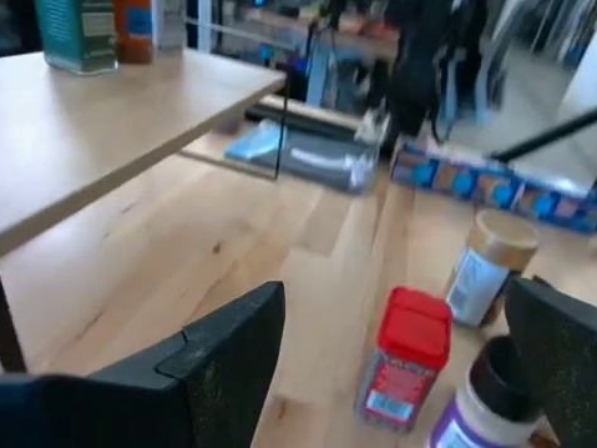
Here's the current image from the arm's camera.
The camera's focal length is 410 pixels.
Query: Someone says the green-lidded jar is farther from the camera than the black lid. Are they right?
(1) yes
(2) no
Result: (1)
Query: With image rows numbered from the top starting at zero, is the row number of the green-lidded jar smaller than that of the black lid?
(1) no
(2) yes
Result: (2)
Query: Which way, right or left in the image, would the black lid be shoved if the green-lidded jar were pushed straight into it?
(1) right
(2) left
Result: (1)
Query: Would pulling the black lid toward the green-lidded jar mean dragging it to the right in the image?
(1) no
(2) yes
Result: (1)
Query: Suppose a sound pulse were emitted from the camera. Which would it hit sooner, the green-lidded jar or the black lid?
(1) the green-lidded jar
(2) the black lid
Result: (2)
